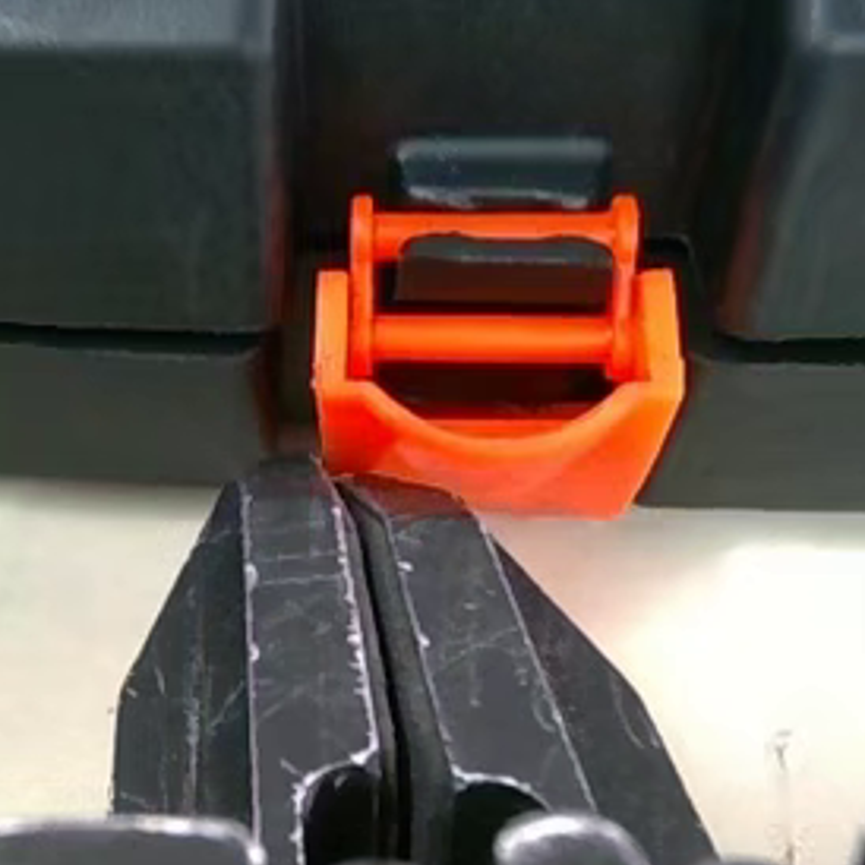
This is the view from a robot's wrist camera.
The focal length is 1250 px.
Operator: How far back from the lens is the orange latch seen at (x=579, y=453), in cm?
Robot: It's 9.9 cm away.
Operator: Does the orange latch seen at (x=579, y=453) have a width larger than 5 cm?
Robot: No.
